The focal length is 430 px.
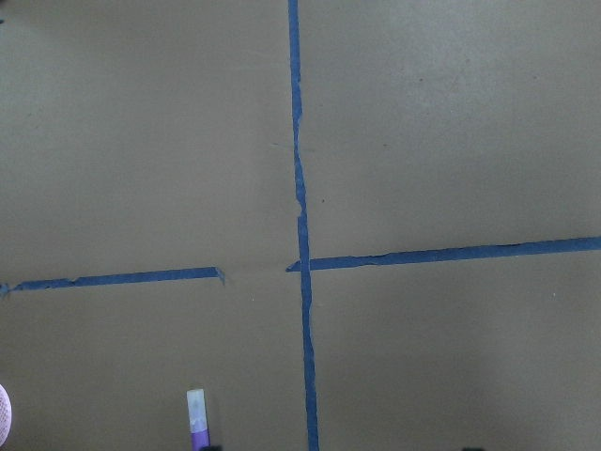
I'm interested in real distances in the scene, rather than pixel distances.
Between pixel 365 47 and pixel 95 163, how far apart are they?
31.6 centimetres

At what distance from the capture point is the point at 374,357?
369 millimetres

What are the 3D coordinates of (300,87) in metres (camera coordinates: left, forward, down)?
(0.002, 0.421, -0.132)

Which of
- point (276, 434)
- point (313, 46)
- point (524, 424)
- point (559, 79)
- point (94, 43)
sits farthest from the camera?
point (94, 43)

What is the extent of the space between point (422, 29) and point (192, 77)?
9.23 inches

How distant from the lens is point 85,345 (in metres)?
0.458

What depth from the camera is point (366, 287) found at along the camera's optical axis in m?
0.378

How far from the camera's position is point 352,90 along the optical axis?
0.404 metres

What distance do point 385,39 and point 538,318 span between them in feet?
0.898

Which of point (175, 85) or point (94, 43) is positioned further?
point (94, 43)

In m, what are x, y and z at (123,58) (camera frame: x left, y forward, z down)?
(0.201, 0.491, -0.187)

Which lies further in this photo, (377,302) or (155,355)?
(155,355)

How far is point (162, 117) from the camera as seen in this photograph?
0.464 meters

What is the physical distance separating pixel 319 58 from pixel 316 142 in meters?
0.083

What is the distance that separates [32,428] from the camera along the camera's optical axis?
465 mm

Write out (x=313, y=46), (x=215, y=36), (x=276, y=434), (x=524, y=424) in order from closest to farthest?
1. (x=524, y=424)
2. (x=276, y=434)
3. (x=313, y=46)
4. (x=215, y=36)

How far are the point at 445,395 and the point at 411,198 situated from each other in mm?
163

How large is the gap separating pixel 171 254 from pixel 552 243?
13.55 inches

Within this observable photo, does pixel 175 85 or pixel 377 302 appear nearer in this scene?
pixel 377 302

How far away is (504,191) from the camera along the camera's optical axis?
1.164 feet

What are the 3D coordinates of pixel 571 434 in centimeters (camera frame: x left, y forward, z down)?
(-20.0, 32.0, 15.6)

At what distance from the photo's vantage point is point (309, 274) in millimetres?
395

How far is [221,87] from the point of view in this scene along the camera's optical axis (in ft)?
1.468
